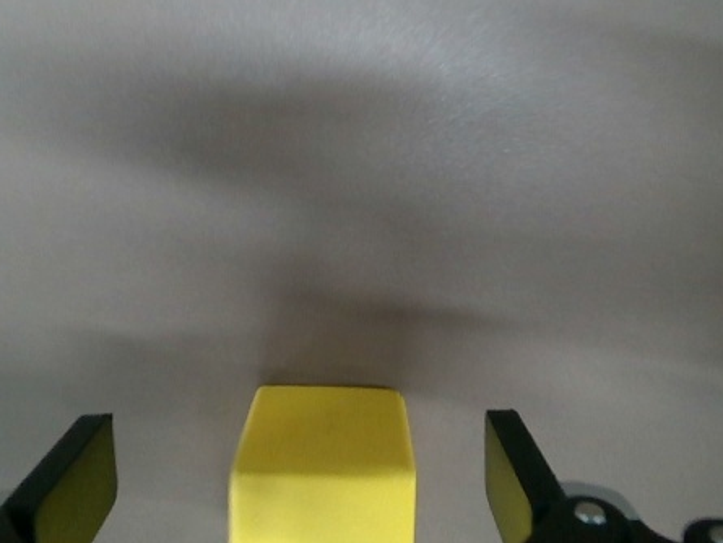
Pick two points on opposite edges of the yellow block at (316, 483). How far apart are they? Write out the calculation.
True size ~ 4.8 cm
Edges: (229, 483), (415, 483)
Size in pixels = 415 - 229 = 186 px
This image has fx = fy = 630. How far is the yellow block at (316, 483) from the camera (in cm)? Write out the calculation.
Distance = focal length * true size / size in pixels = 630 * 4.8 / 186 = 16.3 cm
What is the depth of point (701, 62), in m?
0.193
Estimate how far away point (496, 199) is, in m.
0.200
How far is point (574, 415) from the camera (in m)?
0.210
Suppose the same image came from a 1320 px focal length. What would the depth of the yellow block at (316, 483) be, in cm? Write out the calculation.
Distance = focal length * true size / size in pixels = 1320 * 4.8 / 186 = 34.1 cm
